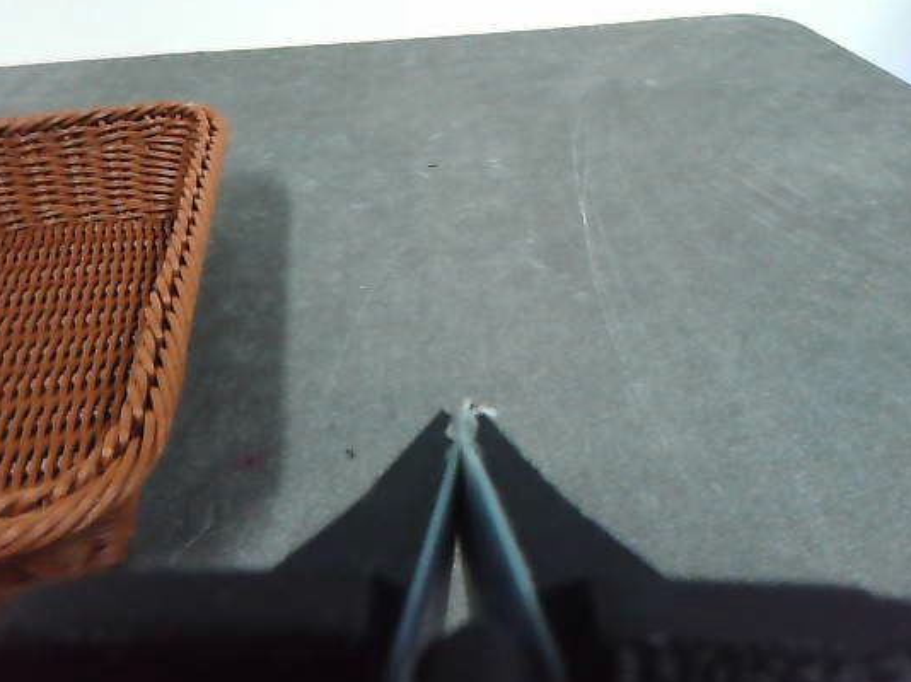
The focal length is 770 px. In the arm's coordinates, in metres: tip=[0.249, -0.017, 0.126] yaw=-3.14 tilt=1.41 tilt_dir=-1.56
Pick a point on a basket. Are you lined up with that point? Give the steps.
Basket: at (48, 316)
Spot straight below the gripper: below the picture
Error right in the picture: about -0.190 m
Error up in the picture: about 0.187 m
Picture right, in the arm's axes = (cos(yaw), sin(yaw)) = (cos(-3.14), sin(-3.14)) = (-1.000, -0.002)
Picture up, in the arm's axes = (-sin(yaw), cos(yaw)) = (0.002, -1.000)
Move = error right * picture right + error up * picture up = -0.190 * (-1.000, -0.002) + 0.187 * (0.002, -1.000) = (0.190, -0.187) m
New position = tip + move = (0.249, -0.017) + (0.190, -0.187) = (0.439, -0.204) m
Length of the move = sqrt(0.190^2 + (-0.187)^2) = 0.267 m
Lined up (within 0.02 m)? 0.267 >= 0.02, so no
